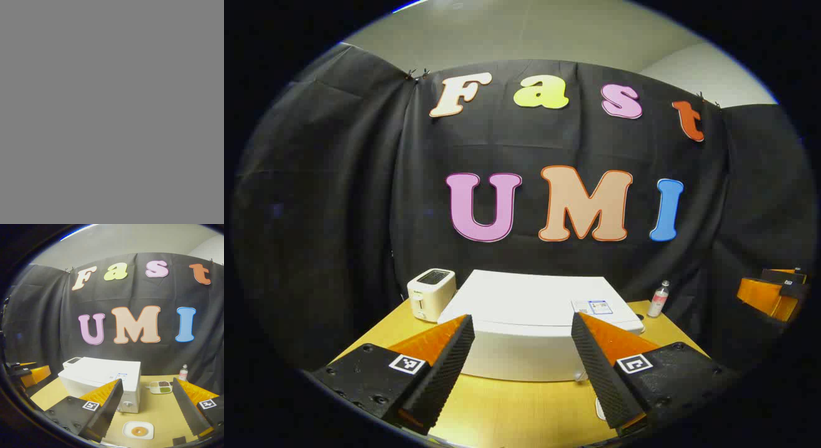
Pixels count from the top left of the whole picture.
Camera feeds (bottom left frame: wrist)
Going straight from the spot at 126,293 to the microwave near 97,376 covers 0.665 m.
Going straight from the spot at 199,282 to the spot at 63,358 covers 1.470 m.
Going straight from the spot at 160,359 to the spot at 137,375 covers 0.374 m.
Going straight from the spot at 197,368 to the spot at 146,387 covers 0.503 m.
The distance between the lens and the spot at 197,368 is 0.581 m.
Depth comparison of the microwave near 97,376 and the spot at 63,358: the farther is the spot at 63,358.
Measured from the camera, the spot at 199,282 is 0.461 m away.
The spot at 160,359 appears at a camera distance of 0.695 m.
